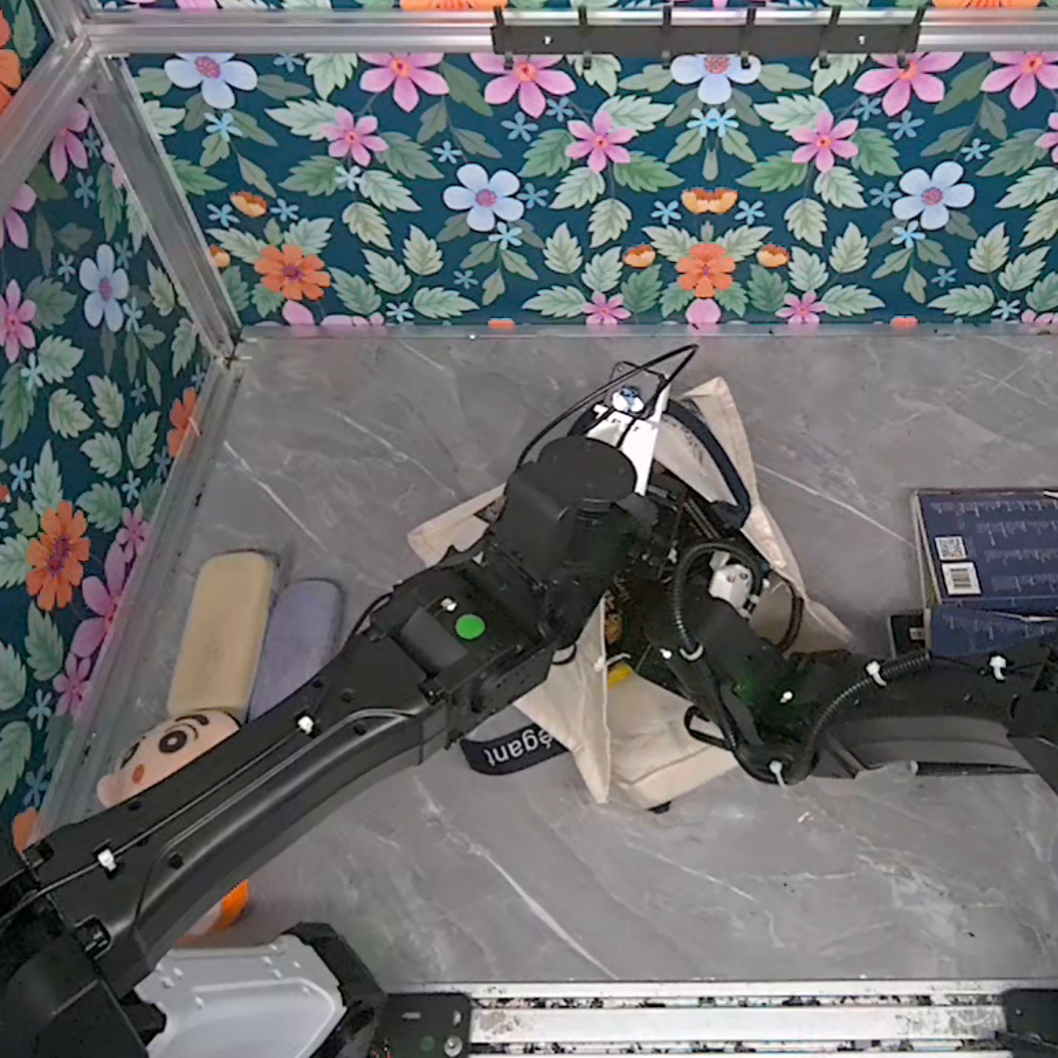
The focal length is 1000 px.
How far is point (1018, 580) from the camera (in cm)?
95.0
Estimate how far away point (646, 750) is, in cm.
88.5
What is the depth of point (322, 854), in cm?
84.4
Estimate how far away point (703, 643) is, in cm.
70.2
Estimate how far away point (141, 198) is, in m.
1.07
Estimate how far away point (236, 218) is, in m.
1.14
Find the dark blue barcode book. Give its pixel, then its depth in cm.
(1044, 548), 97.2 cm
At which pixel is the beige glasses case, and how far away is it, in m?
(230, 607), 0.954 m
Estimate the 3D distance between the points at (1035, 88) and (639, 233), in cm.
44.3
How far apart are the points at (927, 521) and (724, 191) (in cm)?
42.4
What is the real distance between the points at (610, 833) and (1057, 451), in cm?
63.8
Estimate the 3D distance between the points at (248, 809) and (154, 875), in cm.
4.4
